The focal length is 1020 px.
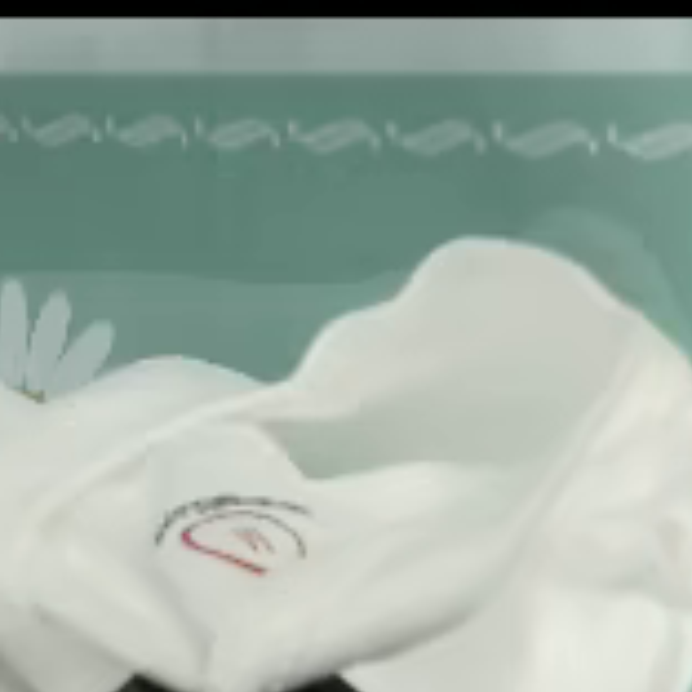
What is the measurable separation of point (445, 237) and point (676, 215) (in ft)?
0.243

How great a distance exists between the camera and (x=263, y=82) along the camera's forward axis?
1.237 ft

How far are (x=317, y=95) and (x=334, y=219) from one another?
4.4cm

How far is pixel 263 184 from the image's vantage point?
381mm

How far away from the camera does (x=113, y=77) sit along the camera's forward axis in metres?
0.388

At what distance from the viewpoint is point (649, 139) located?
352mm

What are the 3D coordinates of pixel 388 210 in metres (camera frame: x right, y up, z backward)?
(0.014, 0.048, -0.373)

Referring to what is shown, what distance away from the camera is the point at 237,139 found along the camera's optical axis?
0.381 metres

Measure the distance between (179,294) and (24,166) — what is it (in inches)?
3.22

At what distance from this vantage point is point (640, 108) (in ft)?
1.154

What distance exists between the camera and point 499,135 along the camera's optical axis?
0.362 metres

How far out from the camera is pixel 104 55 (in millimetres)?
387

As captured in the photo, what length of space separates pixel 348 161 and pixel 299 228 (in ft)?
0.096

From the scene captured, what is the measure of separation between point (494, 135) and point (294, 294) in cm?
8.9

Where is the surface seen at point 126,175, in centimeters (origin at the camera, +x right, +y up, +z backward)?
(-8.4, 6.6, -39.2)

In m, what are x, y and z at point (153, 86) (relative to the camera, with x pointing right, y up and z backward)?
(-0.072, 0.097, -0.385)

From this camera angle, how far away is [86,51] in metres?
0.388

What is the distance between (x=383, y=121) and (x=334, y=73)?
0.081 ft
